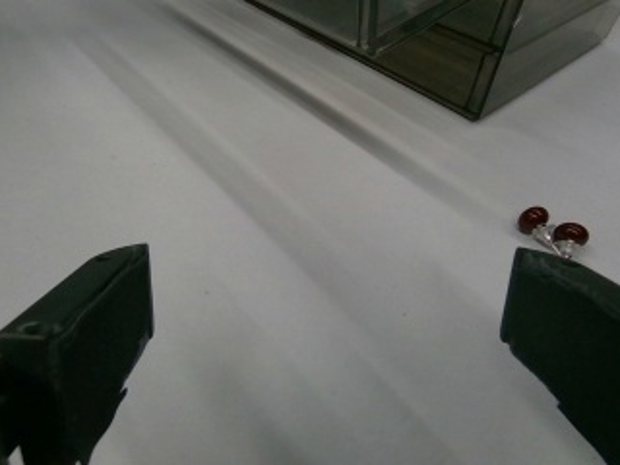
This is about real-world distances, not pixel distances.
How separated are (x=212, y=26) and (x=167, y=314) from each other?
0.749ft

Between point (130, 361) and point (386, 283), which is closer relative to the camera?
point (130, 361)

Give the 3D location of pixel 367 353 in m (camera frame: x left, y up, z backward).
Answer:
(-0.018, -0.040, -0.139)

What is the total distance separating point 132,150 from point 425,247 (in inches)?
5.78

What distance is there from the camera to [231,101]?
0.760 feet

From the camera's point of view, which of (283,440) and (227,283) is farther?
(227,283)

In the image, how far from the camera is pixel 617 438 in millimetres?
61

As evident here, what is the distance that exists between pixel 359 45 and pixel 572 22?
0.155 meters

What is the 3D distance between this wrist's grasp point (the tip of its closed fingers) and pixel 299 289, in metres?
0.045

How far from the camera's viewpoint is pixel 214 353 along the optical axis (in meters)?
0.138

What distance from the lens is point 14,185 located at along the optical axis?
7.49 inches

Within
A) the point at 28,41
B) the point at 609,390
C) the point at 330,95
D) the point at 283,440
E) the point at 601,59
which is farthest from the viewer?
the point at 28,41

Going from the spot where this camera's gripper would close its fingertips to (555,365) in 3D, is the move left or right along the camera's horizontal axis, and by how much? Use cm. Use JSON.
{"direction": "right", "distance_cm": 4.0}

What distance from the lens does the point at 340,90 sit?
238 mm

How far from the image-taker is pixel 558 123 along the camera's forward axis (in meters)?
0.219

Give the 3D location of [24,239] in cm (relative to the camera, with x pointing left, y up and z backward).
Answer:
(12.1, -0.3, -16.9)

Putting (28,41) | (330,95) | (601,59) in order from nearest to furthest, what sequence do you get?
(330,95) → (601,59) → (28,41)

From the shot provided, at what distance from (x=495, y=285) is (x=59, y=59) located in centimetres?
29.0

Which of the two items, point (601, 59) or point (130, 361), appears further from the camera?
point (601, 59)

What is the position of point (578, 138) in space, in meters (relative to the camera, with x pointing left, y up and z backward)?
(-0.130, 0.046, -0.212)

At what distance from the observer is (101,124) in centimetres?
22.0

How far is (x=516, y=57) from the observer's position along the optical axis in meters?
0.201

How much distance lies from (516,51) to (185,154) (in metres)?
0.162

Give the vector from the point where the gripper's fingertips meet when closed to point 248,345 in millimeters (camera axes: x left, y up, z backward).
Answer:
(22, -31, -27)

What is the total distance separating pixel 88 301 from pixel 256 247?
10.3 centimetres

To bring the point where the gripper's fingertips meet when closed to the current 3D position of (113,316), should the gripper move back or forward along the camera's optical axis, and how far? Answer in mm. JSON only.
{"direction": "back", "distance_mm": 41}

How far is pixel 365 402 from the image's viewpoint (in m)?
0.129
